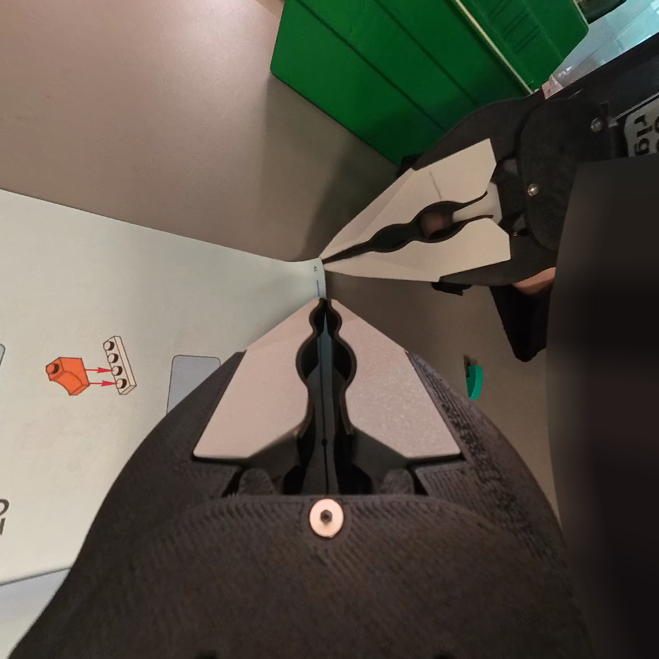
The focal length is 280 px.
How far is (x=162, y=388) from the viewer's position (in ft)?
0.36

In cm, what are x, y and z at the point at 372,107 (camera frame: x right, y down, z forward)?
(3.3, -16.7, 20.8)

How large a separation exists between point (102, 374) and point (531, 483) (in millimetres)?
136

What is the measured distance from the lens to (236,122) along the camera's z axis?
17.4 centimetres

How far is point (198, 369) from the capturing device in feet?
0.39

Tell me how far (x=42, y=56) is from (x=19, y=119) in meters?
0.04

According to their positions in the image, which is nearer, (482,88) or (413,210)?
(413,210)

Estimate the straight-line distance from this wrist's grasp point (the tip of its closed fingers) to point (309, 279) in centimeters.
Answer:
2.3

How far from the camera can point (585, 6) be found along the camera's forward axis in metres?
2.00

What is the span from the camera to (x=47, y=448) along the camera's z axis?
0.09 m

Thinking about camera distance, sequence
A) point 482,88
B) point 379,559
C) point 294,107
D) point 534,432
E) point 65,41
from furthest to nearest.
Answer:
point 534,432, point 294,107, point 482,88, point 65,41, point 379,559

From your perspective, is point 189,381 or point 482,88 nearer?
point 189,381

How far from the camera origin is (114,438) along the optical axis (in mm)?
99

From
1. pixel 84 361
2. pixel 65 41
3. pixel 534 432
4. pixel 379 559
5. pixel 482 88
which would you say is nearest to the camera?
pixel 379 559

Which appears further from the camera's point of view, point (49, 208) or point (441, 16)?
point (441, 16)

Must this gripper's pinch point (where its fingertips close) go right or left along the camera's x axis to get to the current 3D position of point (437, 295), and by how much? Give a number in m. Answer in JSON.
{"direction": "right", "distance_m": 0.090}

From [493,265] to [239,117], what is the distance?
0.590ft

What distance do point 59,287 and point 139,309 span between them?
0.085ft

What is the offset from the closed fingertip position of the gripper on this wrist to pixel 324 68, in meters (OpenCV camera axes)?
(-0.004, -0.164, 0.038)

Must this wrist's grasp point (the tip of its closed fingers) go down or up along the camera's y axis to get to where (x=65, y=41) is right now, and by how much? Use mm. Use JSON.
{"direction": "up", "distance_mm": 124}

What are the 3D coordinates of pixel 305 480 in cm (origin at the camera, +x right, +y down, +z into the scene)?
(-1.1, 7.1, 13.0)

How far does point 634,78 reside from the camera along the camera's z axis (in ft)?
1.96

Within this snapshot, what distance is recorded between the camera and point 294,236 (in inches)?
6.72

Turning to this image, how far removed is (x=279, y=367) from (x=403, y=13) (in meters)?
0.21

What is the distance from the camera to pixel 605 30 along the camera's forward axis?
11.303 ft

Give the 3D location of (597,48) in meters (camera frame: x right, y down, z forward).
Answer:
(3.415, -3.582, 3.529)

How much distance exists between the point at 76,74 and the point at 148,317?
0.12 metres
